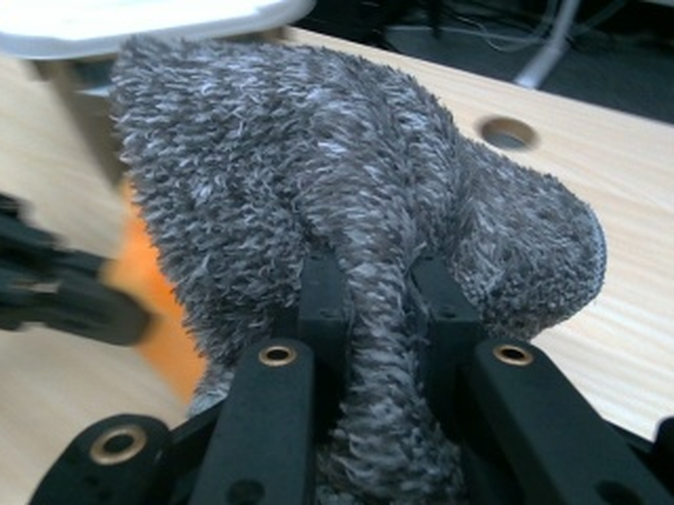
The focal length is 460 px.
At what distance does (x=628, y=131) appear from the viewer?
399 mm

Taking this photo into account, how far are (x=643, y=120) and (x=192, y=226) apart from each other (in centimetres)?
45.1

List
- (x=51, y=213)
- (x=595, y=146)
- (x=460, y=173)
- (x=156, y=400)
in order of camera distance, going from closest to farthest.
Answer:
(x=460, y=173) → (x=156, y=400) → (x=51, y=213) → (x=595, y=146)

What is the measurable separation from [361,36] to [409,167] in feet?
6.127

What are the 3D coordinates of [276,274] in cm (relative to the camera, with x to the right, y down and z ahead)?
(-1.3, 0.5, 9.7)

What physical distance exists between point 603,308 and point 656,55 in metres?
2.066

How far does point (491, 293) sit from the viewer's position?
0.111 m

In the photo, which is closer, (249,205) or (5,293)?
(249,205)

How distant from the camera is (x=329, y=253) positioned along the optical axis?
95 mm

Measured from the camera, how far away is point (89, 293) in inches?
6.39

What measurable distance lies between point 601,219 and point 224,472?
0.344 m

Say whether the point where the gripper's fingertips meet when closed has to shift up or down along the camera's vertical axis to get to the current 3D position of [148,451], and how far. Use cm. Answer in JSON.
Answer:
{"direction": "down", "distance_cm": 1.8}

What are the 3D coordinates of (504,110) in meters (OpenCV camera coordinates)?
(0.151, -0.128, 0.415)

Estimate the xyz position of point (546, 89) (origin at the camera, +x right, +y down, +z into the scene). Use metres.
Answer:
(0.748, -0.584, 1.642)

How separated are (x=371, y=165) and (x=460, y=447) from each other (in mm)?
58

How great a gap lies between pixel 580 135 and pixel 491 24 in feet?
6.047

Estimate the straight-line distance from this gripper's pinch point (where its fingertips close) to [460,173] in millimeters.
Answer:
37

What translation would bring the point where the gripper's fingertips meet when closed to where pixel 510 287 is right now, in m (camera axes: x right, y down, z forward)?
(0.038, 0.002, 0.005)

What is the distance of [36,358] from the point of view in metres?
0.245

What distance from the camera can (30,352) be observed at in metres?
0.247

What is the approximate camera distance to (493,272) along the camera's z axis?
11.4cm

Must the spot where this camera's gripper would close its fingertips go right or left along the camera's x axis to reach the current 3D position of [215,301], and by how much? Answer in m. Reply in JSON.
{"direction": "left", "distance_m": 0.032}

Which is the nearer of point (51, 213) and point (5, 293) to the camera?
point (5, 293)

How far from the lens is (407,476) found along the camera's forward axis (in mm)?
73

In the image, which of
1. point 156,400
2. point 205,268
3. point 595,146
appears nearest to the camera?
point 205,268

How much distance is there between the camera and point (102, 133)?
26.7cm
